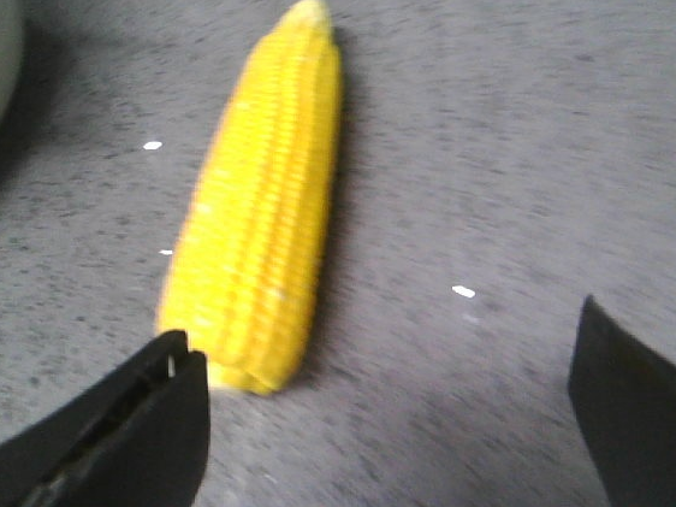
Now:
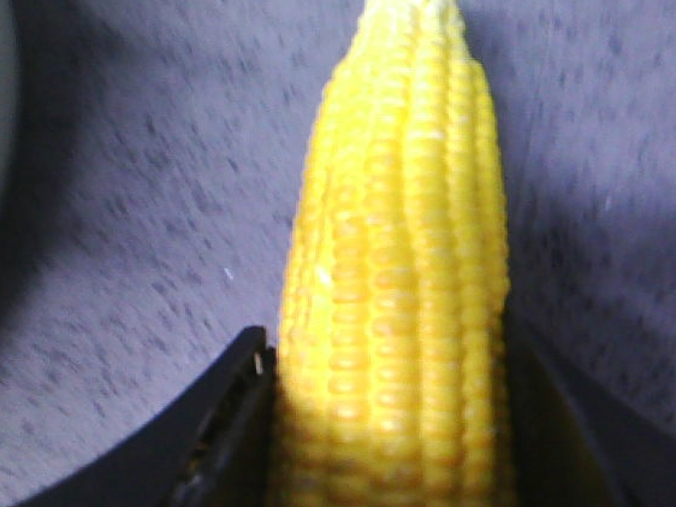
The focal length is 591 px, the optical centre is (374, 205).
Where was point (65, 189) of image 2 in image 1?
[47, 114]
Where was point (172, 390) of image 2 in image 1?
[114, 209]
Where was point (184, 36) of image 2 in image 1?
[130, 34]
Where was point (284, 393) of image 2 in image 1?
moved
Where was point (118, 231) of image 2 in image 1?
[81, 133]
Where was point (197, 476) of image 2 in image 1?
on the gripper
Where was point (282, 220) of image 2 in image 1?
[187, 119]
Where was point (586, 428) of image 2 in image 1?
on the gripper
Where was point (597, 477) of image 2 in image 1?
on the gripper
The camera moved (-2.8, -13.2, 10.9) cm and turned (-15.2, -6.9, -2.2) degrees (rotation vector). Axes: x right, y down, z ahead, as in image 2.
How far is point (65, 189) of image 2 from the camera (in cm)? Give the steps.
In image 1: (47, 114)
Lens distortion: small
Without the rotation = (47, 114) rotated by (15.2, 6.9, 2.2) degrees = (120, -59)
Parallax in y = -59 − 189 = -248 px
Pixels from centre = -59 − 205 = -264 px
Depth = (focal length × move down − pixels from centre × move ahead) / parallax = (591 × (-13.2) − (-264) × 10.9) / (-248) = (-7801.2 − (-2877.6)) / (-248) = -4923.6 / (-248) = 19.9 cm
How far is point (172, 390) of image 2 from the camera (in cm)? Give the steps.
In image 1: (114, 209)
Lens distortion: small
Without the rotation = (114, 209) rotated by (15.2, 6.9, 2.2) degrees = (191, 43)
Parallax in y = 43 − 390 = -347 px
Pixels from centre = 43 − 205 = -162 px
Depth = (focal length × move down − pixels from centre × move ahead) / parallax = (591 × (-13.2) − (-162) × 10.9) / (-347) = (-7801.2 − (-1765.8)) / (-347) = -6035.4 / (-347) = 17.4 cm
